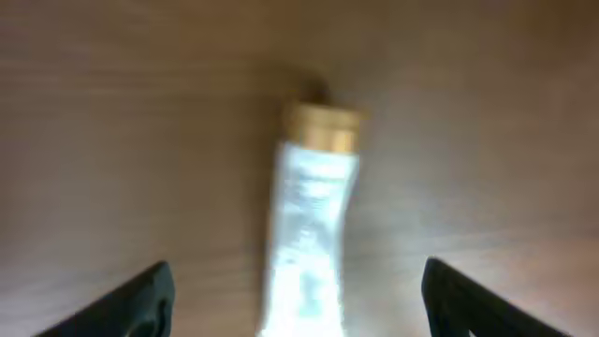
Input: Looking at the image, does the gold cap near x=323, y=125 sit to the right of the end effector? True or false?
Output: true
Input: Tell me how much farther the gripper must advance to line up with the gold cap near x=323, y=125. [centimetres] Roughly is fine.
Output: 10 centimetres
